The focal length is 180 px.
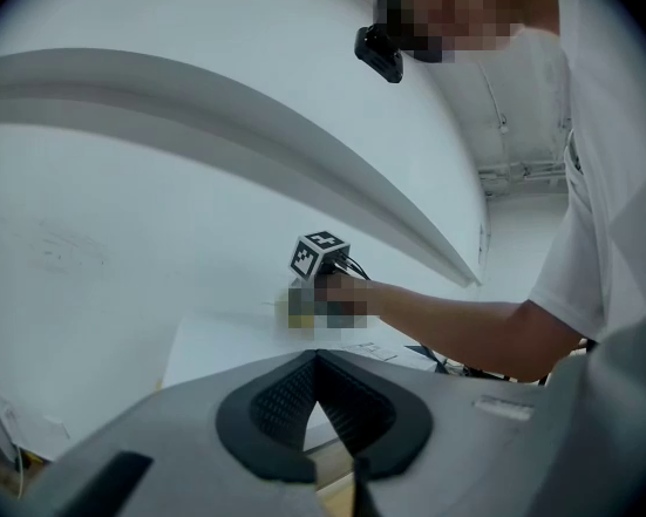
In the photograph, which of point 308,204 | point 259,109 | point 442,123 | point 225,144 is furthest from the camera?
point 442,123

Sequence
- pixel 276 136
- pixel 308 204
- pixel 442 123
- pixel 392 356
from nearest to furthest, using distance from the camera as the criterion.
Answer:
pixel 392 356 → pixel 276 136 → pixel 308 204 → pixel 442 123

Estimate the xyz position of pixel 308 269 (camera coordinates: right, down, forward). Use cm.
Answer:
(-2.2, 1.6, 27.5)

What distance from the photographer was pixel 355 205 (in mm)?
731

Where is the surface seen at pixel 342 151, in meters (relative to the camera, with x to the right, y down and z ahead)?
(0.064, -0.328, 0.502)

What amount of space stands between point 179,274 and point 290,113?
0.503 m

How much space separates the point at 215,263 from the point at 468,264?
202.6 cm

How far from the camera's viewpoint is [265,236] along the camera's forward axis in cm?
51.0

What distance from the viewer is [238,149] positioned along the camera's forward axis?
444 mm

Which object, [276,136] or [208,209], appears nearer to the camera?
[208,209]

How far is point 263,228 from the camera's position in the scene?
50.6 cm

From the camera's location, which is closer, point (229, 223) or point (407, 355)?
point (407, 355)

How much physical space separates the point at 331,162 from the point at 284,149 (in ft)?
0.531

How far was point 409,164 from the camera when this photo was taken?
69.3cm

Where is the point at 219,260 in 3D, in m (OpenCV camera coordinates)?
(-0.279, 0.004, 0.434)

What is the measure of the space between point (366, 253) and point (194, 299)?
673 mm

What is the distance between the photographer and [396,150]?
633mm

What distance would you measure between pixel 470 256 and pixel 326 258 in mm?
2003

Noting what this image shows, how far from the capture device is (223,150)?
418 millimetres

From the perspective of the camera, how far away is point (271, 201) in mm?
516

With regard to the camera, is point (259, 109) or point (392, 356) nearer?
point (392, 356)

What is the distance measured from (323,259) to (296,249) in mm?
55

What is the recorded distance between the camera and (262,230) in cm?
50.3
